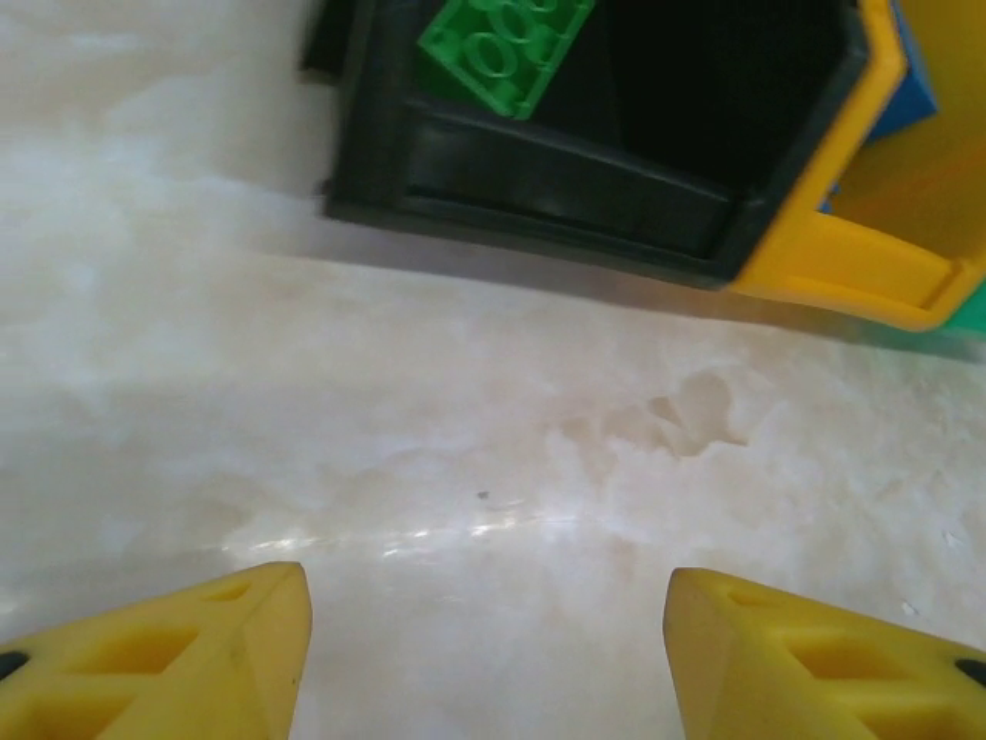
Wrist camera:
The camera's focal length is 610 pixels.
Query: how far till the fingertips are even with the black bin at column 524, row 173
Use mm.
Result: ~73 mm.
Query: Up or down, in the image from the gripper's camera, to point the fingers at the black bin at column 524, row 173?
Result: Up.
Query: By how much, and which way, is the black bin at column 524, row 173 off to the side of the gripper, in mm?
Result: Right 8 mm.
